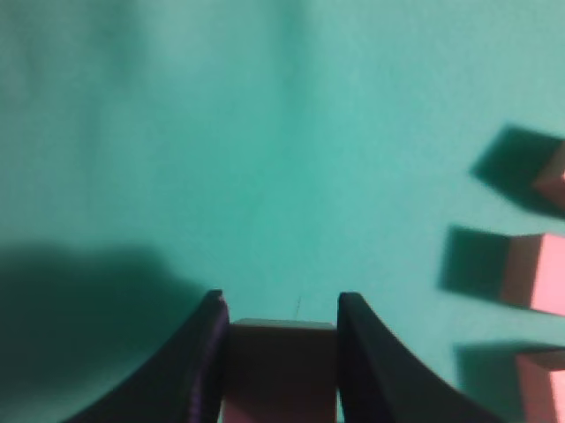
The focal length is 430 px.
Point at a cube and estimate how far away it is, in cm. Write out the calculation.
Position in the image: (534, 273)
Endpoints: (533, 235), (533, 308)
Size in the image = 308 − 235 = 73 px
Real size ≈ 2.9 cm
Depth = focal length × real size / size in the image = 430 × 2.9 / 73 = 17.1 cm
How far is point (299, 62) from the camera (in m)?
0.227
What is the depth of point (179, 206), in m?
0.216
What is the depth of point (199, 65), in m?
0.231
